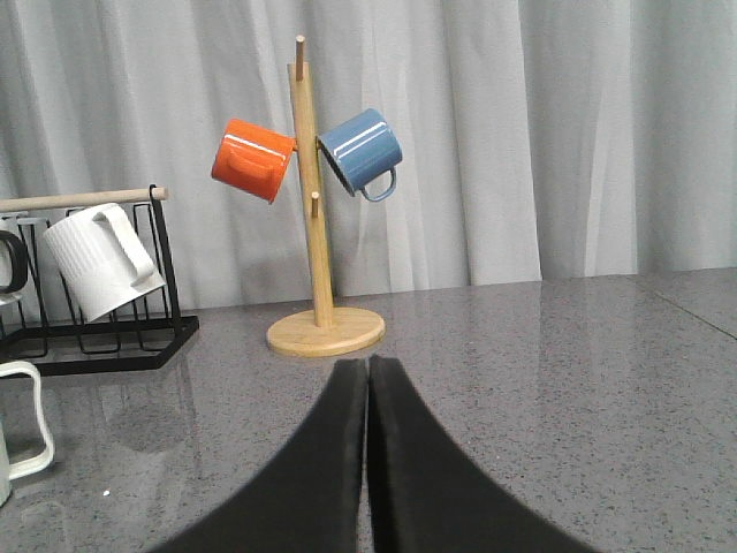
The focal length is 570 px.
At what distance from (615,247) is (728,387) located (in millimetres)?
341

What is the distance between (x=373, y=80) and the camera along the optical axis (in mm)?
728

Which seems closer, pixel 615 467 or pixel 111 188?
pixel 615 467

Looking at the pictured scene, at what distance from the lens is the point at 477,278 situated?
2.575ft

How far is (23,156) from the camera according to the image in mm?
779

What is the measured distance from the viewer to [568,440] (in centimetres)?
39.0

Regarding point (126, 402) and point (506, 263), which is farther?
point (506, 263)

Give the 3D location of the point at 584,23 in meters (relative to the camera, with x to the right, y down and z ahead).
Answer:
(0.266, -0.290, 0.693)

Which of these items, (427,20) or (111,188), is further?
(111,188)

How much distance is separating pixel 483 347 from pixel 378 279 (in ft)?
0.82

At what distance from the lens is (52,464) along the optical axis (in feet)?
1.35

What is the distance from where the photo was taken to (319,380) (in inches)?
20.42

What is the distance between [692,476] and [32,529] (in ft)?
1.30

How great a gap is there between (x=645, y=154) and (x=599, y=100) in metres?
0.11

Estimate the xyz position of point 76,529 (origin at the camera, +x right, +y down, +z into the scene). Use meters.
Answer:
(-0.171, 0.158, 0.339)

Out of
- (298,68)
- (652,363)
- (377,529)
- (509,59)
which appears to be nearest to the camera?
(377,529)

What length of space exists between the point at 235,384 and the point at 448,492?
485 mm

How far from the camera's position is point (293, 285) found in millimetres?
798

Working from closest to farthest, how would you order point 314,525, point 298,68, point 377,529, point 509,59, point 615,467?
1. point 314,525
2. point 377,529
3. point 615,467
4. point 298,68
5. point 509,59

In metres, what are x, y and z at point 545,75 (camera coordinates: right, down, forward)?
(0.231, -0.240, 0.732)

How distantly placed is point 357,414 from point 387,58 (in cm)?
70.2

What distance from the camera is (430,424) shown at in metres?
0.09

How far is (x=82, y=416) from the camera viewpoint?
48.7 centimetres
